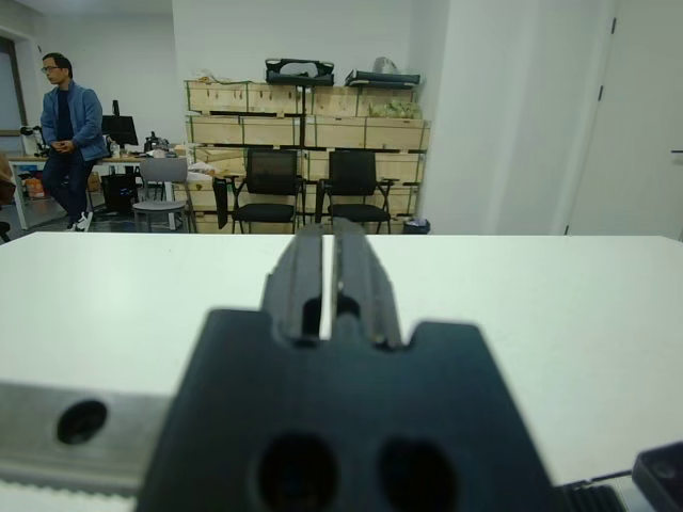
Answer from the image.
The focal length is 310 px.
- Find the depth of point (149, 179).
a. 477 centimeters b. 949 centimeters c. 239 centimeters
- c
- If I'm looking through this camera, how far away is point (17, 298)?
a. 39 centimeters b. 79 centimeters c. 19 centimeters d. 9 centimeters
- a
- Estimate the camera's range to point (665, 182).
a. 90 centimeters b. 47 centimeters c. 173 centimeters
- c
- Does point (59, 280) or point (356, 182) sit farther from the camera?
a. point (59, 280) b. point (356, 182)
- b
